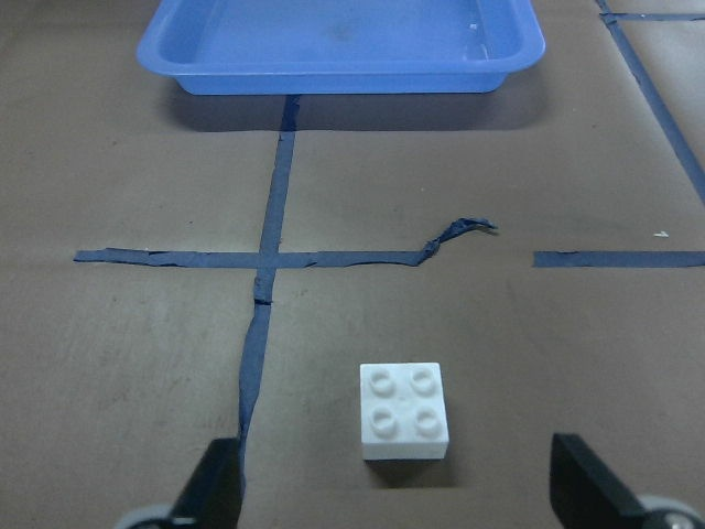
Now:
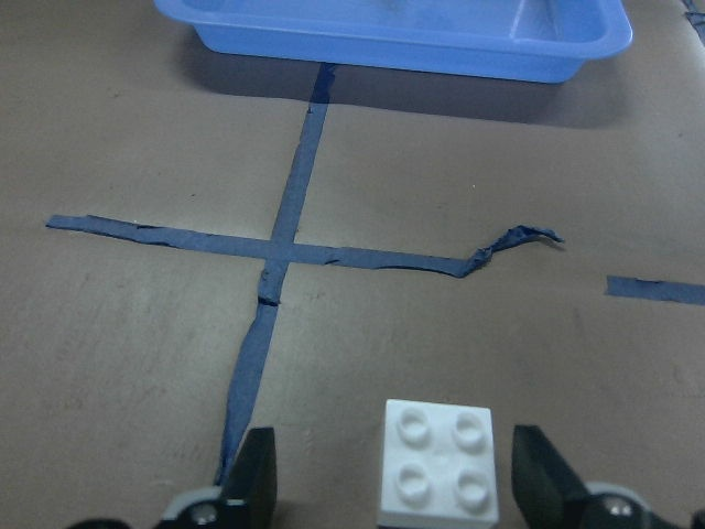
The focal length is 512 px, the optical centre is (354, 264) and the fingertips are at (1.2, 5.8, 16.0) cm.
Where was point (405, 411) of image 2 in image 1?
[374, 371]
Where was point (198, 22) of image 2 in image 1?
[179, 74]
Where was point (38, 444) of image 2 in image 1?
[96, 430]
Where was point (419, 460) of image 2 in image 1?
[387, 404]
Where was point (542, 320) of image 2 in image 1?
[482, 292]
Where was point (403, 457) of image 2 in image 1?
[375, 404]
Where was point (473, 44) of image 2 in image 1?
[411, 72]
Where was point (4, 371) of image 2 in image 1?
[60, 379]
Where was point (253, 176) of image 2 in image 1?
[239, 201]
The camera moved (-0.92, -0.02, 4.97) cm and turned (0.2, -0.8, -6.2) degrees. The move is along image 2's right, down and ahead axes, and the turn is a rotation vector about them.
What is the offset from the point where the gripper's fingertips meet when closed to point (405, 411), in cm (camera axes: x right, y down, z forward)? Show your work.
Same point in image 1: (374, 371)
Lens distortion: small
With the camera's turn undone = (374, 371) rotated by (-0.2, 0.8, 6.2) degrees = (369, 375)
Disparity in x = 369 - 405 = -36 px
Pixels from centre = 369 - 354 = 15 px
Depth = (focal length * move right - pixels from centre * move ahead) / disparity = (512 * (-0.92) - 15 * 4.97) / (-36) = (-471.04 - 74.55) / (-36) = -545.59 / (-36) = 15.2 cm
Right of the camera = (x - centre x) * depth / focal length = (405 - 354) * 15.2 / 512 = 1.5 cm
Down from the camera = (y - centre y) * depth / focal length = (411 - 264) * 15.2 / 512 = 4.4 cm
Offset = (right, down, depth) - fingertips = (1.5, 4.4, 15.2) - (1.2, 5.8, 16.0) = (0.3, -1.4, -0.8) cm
If I closed now, would that point be between the fingertips? maybe
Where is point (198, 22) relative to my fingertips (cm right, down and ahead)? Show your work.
Same point in image 1: (179, 74)
Lens distortion: small
With the camera's turn undone = (179, 74) rotated by (-0.2, 0.8, 6.2) degrees = (208, 60)
Disparity in y = 60 - 22 = 38 px
Pixels from centre = 60 - 264 = -204 px
Depth = (focal length * move down - pixels from centre * move ahead) / disparity = (512 * (-0.02) - (-204) * 4.97) / 38 = (-10.24 - (-1013.88)) / 38 = 1003.64 / 38 = 26.4 cm
Right of the camera = (x - centre x) * depth / focal length = (198 - 354) * 26.4 / 512 = -8.0 cm
Down from the camera = (y - centre y) * depth / focal length = (22 - 264) * 26.4 / 512 = -12.5 cm
Offset = (right, down, depth) - fingertips = (-8.0, -12.5, 26.4) - (1.2, 5.8, 16.0) = (-9.2, -18.3, 10.4) cm
If I closed now, would that point be between the fingertips? no
